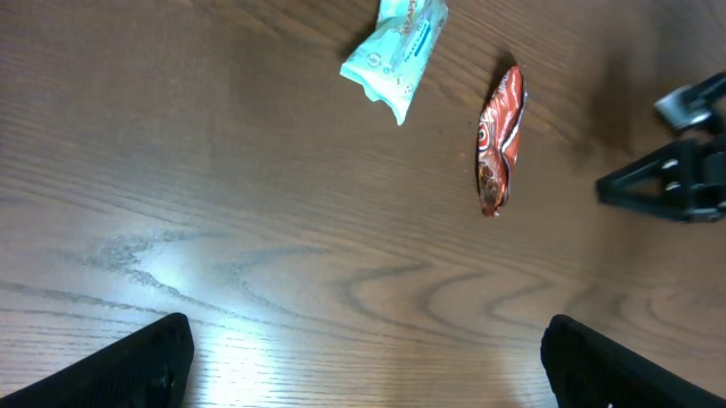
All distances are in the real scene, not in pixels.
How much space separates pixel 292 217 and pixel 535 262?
0.319 metres

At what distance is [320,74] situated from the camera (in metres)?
0.348

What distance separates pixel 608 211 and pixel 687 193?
0.201 metres

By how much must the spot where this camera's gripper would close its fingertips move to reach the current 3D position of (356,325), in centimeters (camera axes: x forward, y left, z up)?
(30.1, 0.9, -9.6)

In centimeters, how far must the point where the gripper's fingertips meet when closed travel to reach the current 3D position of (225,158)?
27.5

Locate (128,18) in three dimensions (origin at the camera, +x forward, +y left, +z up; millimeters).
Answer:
(289, 188, 148)

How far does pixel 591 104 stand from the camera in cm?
47.3

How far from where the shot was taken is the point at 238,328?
1.158 ft

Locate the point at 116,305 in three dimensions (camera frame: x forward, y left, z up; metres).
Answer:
(0.314, 0.215, -0.086)

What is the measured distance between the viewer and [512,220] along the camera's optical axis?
451mm

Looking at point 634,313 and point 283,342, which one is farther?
point 634,313

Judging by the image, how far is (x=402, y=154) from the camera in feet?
1.274

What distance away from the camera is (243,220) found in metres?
0.341

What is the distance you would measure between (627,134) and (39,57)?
0.649m

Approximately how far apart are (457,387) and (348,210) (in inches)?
10.60

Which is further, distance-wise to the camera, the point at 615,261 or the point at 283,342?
the point at 615,261

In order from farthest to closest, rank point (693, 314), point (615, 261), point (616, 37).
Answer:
point (693, 314) > point (615, 261) > point (616, 37)

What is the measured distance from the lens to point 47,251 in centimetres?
29.1

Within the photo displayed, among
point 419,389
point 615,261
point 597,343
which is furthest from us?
point 615,261

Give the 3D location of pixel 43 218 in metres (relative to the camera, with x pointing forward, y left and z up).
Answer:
(0.288, 0.255, -0.010)

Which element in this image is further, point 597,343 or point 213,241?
point 213,241

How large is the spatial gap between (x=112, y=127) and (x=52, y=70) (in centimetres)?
5.5

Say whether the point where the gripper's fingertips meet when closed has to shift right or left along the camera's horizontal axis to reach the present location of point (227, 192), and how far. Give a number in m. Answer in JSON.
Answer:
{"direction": "left", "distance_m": 0.124}

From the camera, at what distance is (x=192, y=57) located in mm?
309

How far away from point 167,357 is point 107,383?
0.061 feet

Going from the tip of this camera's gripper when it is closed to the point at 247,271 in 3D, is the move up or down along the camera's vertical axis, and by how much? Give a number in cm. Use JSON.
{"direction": "down", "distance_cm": 2.9}

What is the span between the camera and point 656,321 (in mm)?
580
